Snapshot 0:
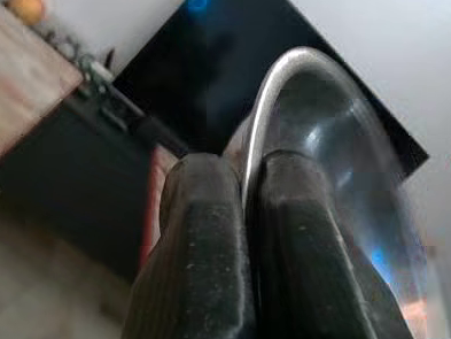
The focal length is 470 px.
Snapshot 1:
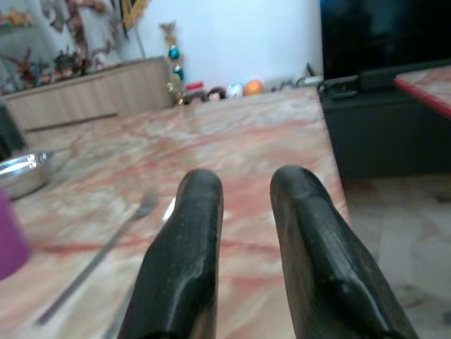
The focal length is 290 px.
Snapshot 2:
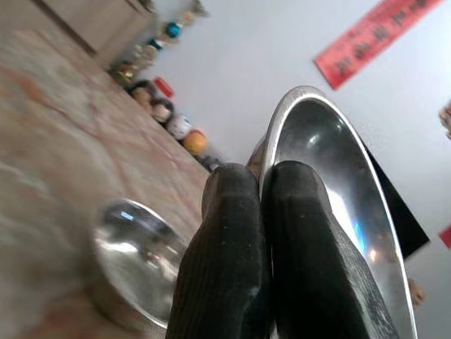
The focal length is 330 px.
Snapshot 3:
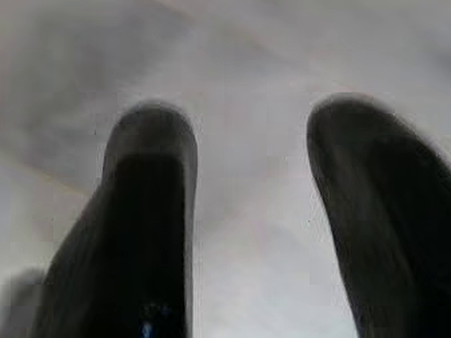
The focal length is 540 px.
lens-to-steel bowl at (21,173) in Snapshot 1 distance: 0.481 m
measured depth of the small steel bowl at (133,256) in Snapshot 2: 0.334 m
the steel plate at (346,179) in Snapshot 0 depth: 0.211 m
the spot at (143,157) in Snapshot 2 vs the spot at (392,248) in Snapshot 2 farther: the spot at (143,157) in Snapshot 2
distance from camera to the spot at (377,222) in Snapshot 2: 0.217 m
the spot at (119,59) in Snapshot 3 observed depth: 0.637 m
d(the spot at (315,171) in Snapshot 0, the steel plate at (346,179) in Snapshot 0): 0.122 m
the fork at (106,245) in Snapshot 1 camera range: 0.301 m
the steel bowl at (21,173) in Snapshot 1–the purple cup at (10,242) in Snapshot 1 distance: 0.240 m
